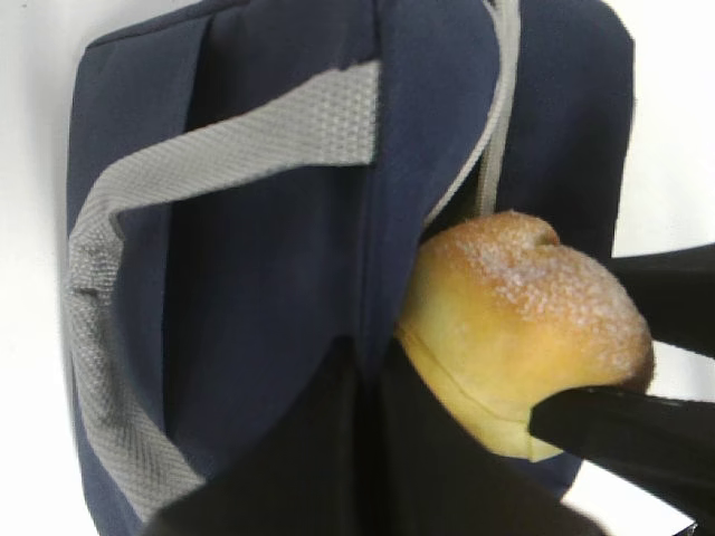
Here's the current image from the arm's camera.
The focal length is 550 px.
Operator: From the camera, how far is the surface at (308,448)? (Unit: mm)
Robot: Around 76 millimetres
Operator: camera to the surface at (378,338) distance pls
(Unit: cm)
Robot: Around 10.6 centimetres
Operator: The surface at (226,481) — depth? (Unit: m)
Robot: Around 0.067 metres
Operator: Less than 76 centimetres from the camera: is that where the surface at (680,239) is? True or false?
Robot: True
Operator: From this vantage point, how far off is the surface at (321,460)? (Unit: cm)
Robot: Around 7.3 centimetres
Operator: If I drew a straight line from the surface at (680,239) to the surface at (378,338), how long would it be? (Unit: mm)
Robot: Around 407 millimetres
